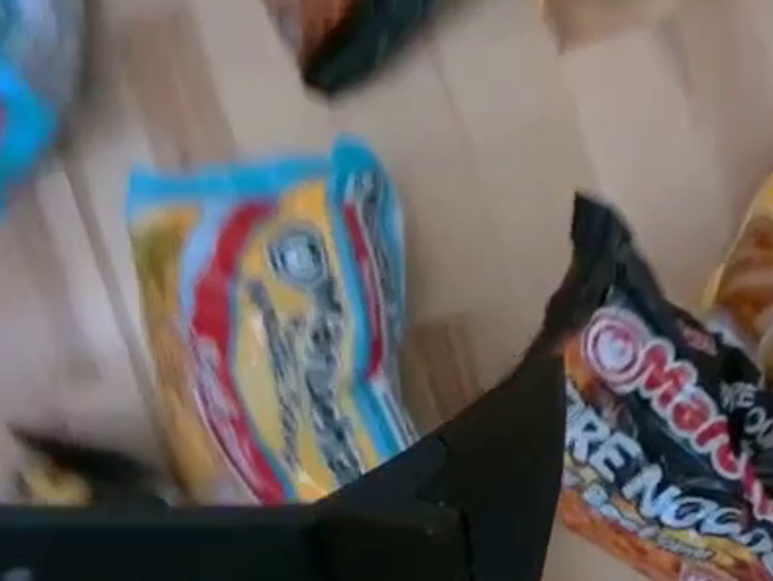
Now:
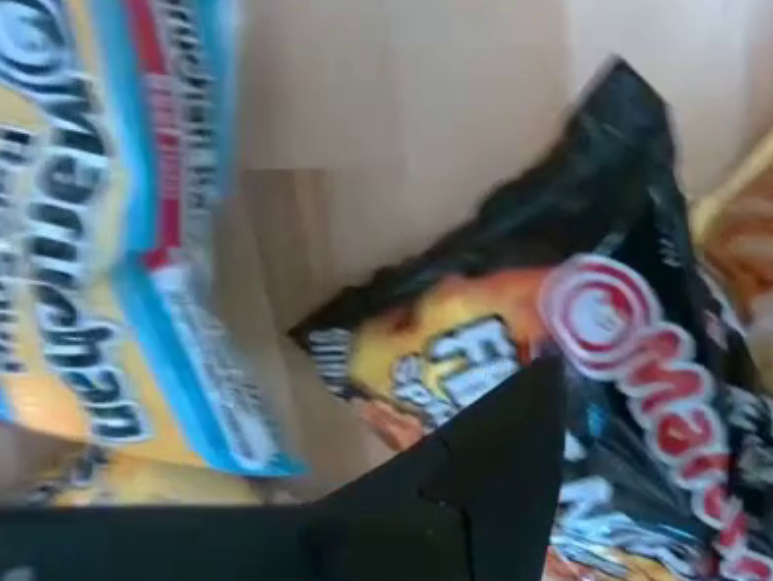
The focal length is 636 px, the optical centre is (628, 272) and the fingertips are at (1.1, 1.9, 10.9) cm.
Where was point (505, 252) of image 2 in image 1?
[560, 331]
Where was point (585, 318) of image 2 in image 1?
[608, 354]
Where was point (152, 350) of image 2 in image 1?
[373, 433]
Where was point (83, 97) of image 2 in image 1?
[331, 286]
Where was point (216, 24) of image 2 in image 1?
[391, 231]
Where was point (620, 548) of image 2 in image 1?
[696, 529]
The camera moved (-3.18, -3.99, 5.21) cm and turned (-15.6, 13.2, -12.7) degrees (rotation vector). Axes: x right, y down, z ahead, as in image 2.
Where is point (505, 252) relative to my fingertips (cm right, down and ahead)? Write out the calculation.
In image 1: (560, 331)
Lens distortion: small
Without the rotation = (560, 331) rotated by (15.6, -13.2, 12.7) degrees = (411, 121)
Parallax in y = 121 - 252 = -131 px
Pixels from centre = 121 - 272 = -151 px
Depth = (focal length · move down - pixels from centre · move ahead) / parallax = (636 · (-3.99) - (-151) · 5.21) / (-131) = (-2537.64 - (-786.71)) / (-131) = -1750.93 / (-131) = 13.4 cm
Right of the camera = (x - centre x) · depth / focal length = (505 - 628) · 13.4 / 636 = -2.6 cm
Down from the camera = (y - centre y) · depth / focal length = (252 - 272) · 13.4 / 636 = -0.4 cm
From the fingertips = (right, down, depth) - fingertips = (-2.6, -0.4, 13.4) - (1.1, 1.9, 10.9) = (-3.7, -2.3, 2.5) cm
Is that point where the fingertips would close? no
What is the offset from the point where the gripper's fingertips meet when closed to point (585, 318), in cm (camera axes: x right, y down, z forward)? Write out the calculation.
In image 1: (608, 354)
Lens distortion: small
Without the rotation = (608, 354) rotated by (15.6, -13.2, 12.7) degrees = (459, 157)
Parallax in y = 157 - 318 = -161 px
Pixels from centre = 157 - 272 = -115 px
Depth = (focal length · move down - pixels from centre · move ahead) / parallax = (636 · (-3.99) - (-115) · 5.21) / (-161) = (-2537.64 - (-599.15)) / (-161) = -1938.49 / (-161) = 12.0 cm
Right of the camera = (x - centre x) · depth / focal length = (585 - 628) · 12.0 / 636 = -0.8 cm
Down from the camera = (y - centre y) · depth / focal length = (318 - 272) · 12.0 / 636 = 0.9 cm
From the fingertips = (right, down, depth) - fingertips = (-0.8, 0.9, 12.0) - (1.1, 1.9, 10.9) = (-1.9, -1.0, 1.1) cm
Is that point where the fingertips would close? maybe
